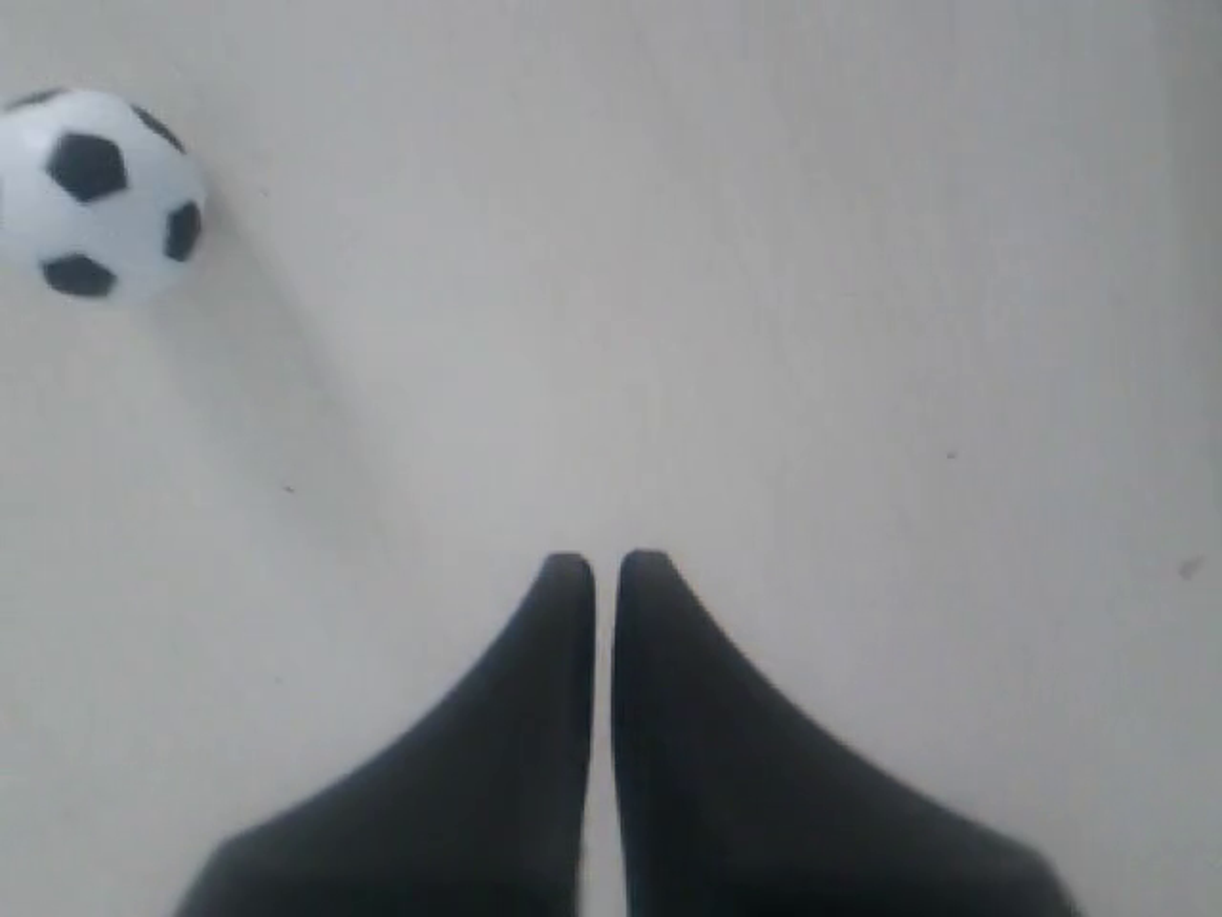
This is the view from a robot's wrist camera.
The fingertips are 0.079 m off the work surface.
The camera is 0.173 m above the work surface.
